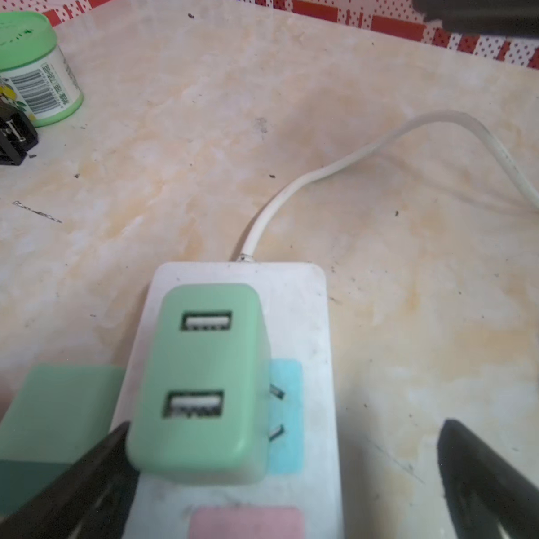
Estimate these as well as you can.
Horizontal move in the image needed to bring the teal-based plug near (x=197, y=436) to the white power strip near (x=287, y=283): right.
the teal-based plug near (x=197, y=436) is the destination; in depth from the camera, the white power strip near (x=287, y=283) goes closer
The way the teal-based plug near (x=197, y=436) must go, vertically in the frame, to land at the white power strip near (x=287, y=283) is up.
